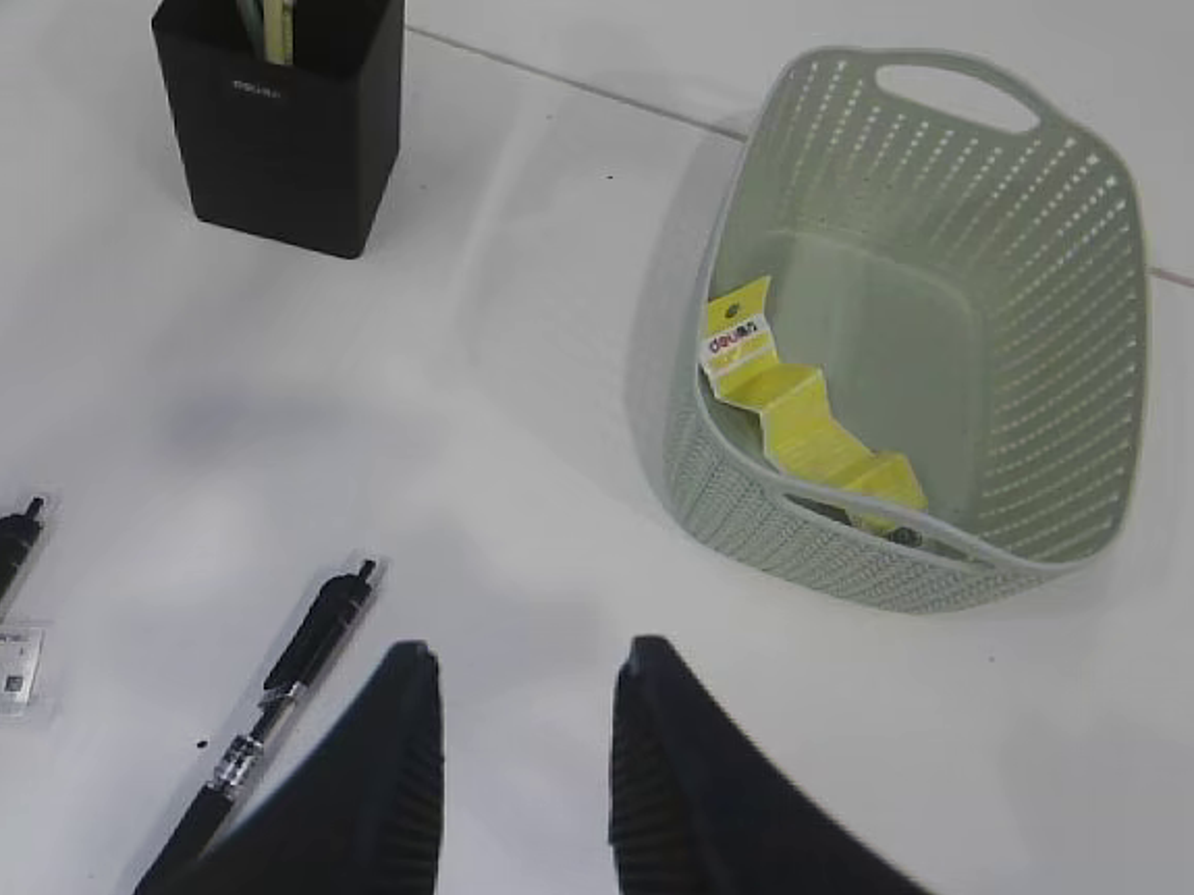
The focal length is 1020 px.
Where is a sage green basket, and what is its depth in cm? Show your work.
Position in the image: (1089, 266)
Edges: (845, 599), (953, 55)
Size in pixels = √((953 − 845)² + (599 − 55)²) = 555 px
Actual size ≈ 23.6 cm
Distance from the camera = focal length × actual size ÷ size in pixels = 1020 × 23.6 ÷ 555 = 43.4 cm
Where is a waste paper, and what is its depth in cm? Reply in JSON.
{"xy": [800, 405], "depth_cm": 42.3}
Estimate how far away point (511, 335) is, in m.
0.439
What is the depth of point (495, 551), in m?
0.392
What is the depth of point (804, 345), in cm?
45.4
